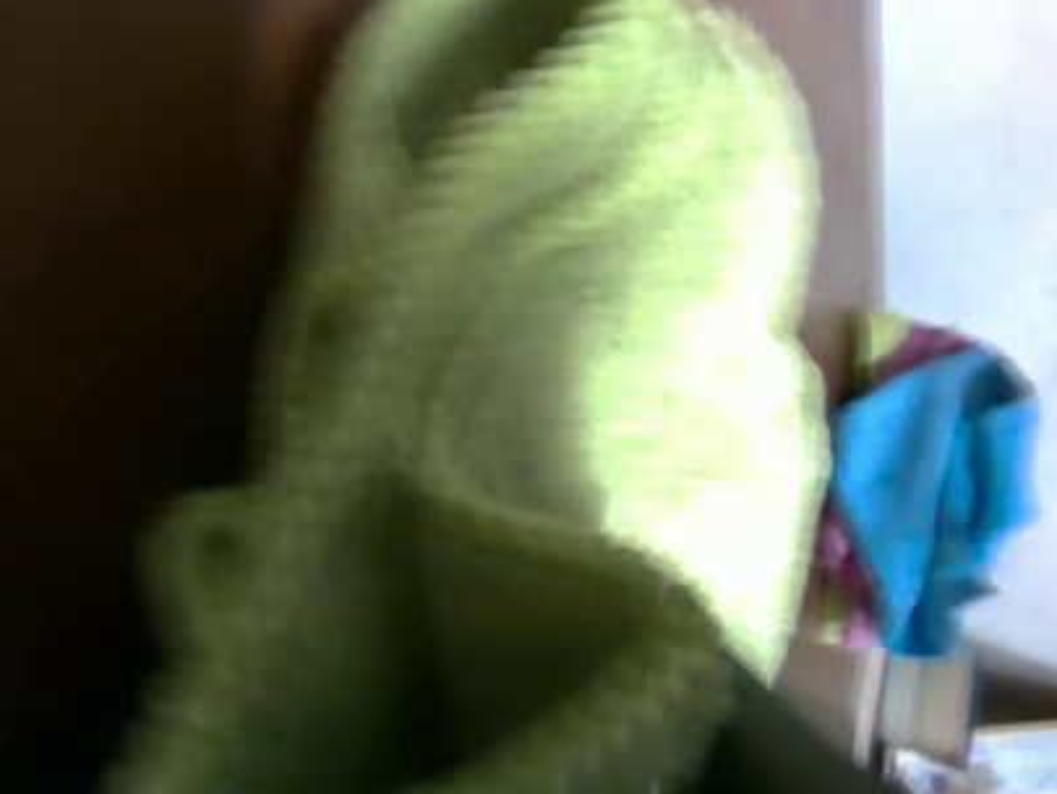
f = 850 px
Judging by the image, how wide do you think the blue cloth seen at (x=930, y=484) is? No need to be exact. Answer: About 0.12 m
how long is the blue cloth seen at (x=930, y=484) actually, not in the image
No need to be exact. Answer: About 0.17 m
